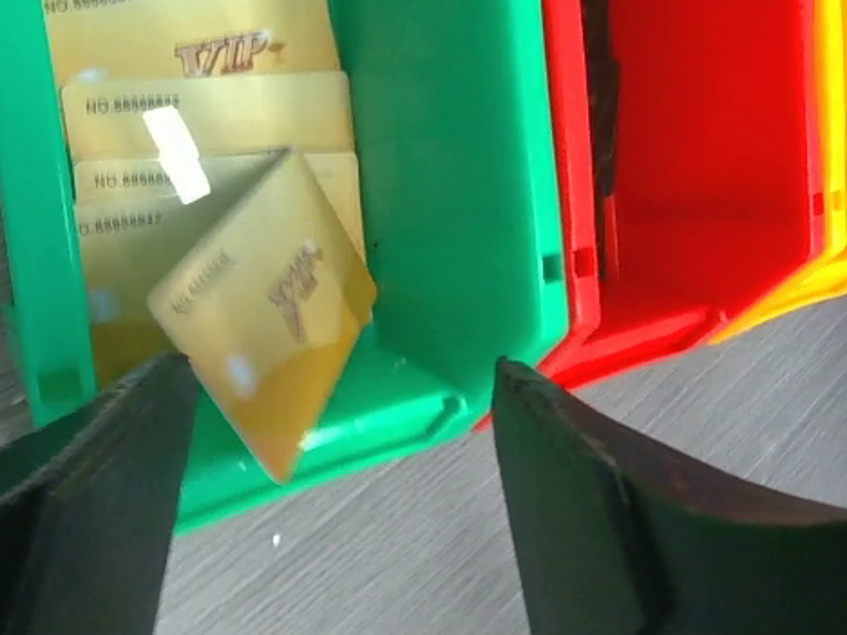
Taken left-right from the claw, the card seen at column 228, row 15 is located 32 mm to the left.
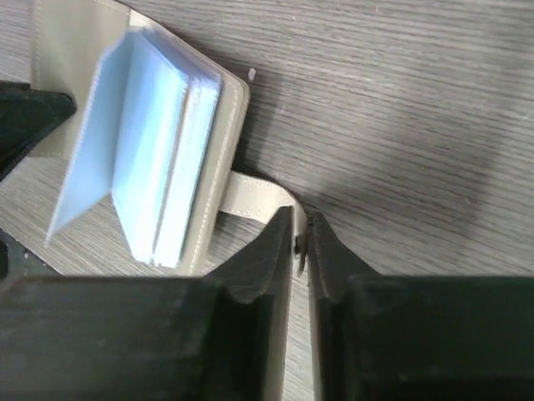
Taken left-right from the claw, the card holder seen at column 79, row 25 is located 120 mm to the left.
